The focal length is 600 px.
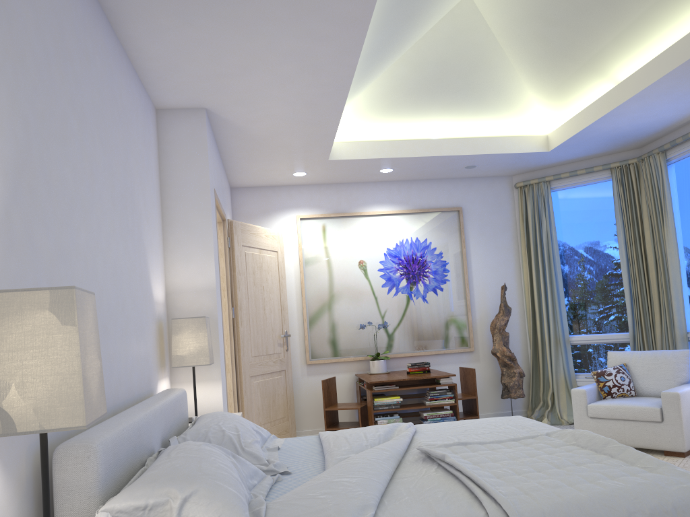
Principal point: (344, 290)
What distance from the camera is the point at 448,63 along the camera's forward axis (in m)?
4.76

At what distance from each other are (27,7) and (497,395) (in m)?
5.27

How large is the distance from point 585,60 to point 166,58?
3025 mm

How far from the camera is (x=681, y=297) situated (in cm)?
502

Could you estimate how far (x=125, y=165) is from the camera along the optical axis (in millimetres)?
2797

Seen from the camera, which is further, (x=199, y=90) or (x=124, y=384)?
(x=199, y=90)

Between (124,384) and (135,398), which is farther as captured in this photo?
(135,398)

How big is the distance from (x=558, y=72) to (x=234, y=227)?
2853 mm

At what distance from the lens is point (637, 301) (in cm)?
542

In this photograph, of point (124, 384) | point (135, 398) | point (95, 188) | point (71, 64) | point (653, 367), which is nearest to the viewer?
point (71, 64)

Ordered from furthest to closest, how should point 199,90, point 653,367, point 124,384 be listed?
point 653,367, point 199,90, point 124,384

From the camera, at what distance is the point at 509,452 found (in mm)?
2242

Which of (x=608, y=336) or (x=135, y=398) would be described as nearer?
(x=135, y=398)

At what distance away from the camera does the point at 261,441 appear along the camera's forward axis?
2.92 metres

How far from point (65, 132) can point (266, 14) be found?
118 centimetres

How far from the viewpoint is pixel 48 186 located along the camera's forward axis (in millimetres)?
1790

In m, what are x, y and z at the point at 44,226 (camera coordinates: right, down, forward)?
(-0.87, -0.19, 1.73)

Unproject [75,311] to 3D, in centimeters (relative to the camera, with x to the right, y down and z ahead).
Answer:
(-52, 4, 115)

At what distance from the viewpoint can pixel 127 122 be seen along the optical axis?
2.90m

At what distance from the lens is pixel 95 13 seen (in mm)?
2440

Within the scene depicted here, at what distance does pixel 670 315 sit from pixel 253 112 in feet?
12.7

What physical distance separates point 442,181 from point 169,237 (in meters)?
3.28

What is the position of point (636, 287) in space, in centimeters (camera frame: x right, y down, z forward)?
(265, -2, 543)
